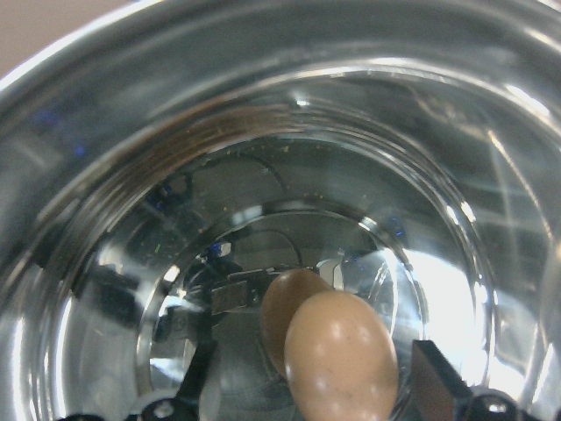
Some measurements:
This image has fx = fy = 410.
What's the spatial distance between pixel (x=501, y=293) and pixel (x=276, y=211)? I need it in cm. Number only.
=> 10.4
Could you estimate how far pixel (x=258, y=253) is from the camera? I need it in cm. Number only.
=> 17.7
I want to know how far pixel (x=388, y=47) is from the camera. I need it in cm. Number only.
=> 11.0
Depth check: which is nearer the camera, pixel (x=501, y=293) or pixel (x=124, y=81)?
=> pixel (x=124, y=81)
How far off is pixel (x=276, y=211) from whoever took this picture? I need it in cm. Number only.
=> 17.6
Which one is less deep in the scene, pixel (x=356, y=18) or pixel (x=426, y=290)?
=> pixel (x=356, y=18)
